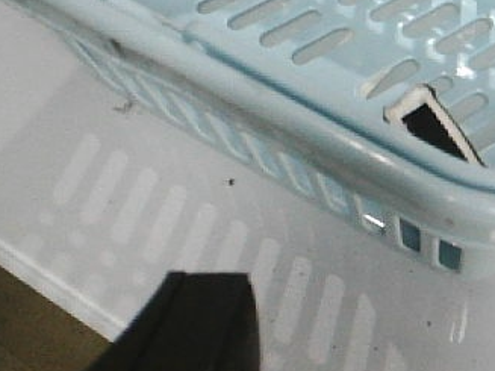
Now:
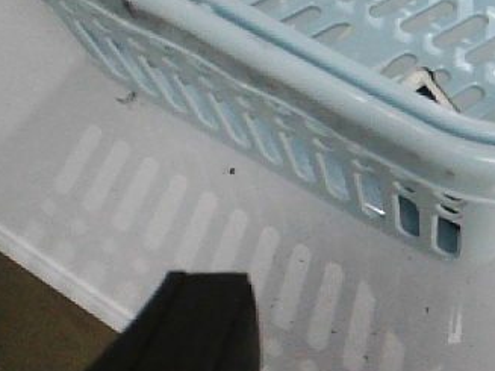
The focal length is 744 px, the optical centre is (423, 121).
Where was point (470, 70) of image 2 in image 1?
[472, 77]
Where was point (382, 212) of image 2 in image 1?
[383, 225]
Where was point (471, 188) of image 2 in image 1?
[470, 235]
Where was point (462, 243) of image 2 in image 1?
[464, 261]
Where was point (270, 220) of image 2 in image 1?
[270, 232]
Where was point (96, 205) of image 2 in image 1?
[94, 217]
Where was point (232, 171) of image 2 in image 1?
[231, 182]
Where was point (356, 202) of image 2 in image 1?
[356, 214]
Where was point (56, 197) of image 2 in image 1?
[55, 209]
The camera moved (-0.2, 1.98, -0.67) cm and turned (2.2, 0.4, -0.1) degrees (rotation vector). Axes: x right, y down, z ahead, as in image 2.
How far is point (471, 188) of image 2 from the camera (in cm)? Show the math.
In image 1: (470, 235)
Lens distortion: small
Without the rotation = (470, 235) rotated by (-2.2, -0.4, 0.1) degrees = (465, 264)
Parallax in y = 264 - 188 = 76 px
Pixels from centre = 264 - 121 = 143 px
Depth = (focal length * move down - pixels from centre * move ahead) / parallax = (744 * 1.98 - 143 * (-0.67)) / 76 = (1473.12 - (-95.81)) / 76 = 1568.93 / 76 = 20.6 cm
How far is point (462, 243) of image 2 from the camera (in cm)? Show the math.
In image 1: (464, 261)
Lens distortion: small
Without the rotation = (464, 261) rotated by (-2.2, -0.4, 0.1) degrees = (459, 291)
Parallax in y = 291 - 243 = 48 px
Pixels from centre = 291 - 121 = 170 px
Depth = (focal length * move down - pixels from centre * move ahead) / parallax = (744 * 1.98 - 170 * (-0.67)) / 48 = (1473.12 - (-113.9)) / 48 = 1587.02 / 48 = 33.1 cm
